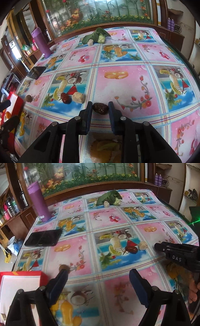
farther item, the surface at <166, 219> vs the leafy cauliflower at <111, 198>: the leafy cauliflower at <111, 198>
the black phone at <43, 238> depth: 27.1 centimeters
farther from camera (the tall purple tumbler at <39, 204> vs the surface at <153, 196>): the surface at <153, 196>
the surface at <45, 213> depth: 36.1 centimeters
